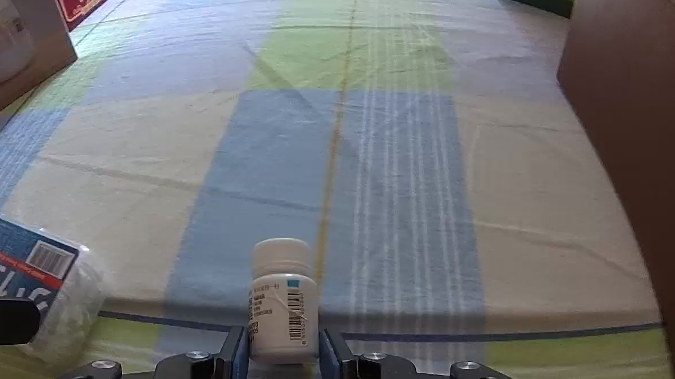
### A mislabeled point sits on the white pill bottle at (x=282, y=309) although it was supposed to mark the packet at (x=29, y=269). Is the mistake an offset to the right or left?
right

### If the photo is flipped horizontally, on which side of the white pill bottle at (x=282, y=309) would the packet at (x=29, y=269) appear: left or right?
right

